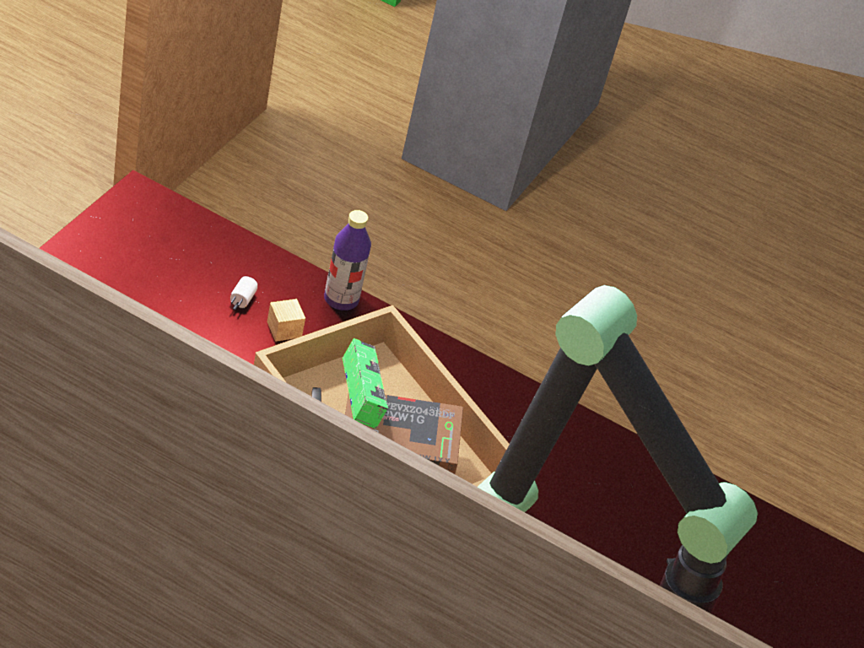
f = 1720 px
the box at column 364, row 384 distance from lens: 8.5 feet
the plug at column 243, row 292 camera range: 9.3 feet
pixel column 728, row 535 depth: 7.1 feet
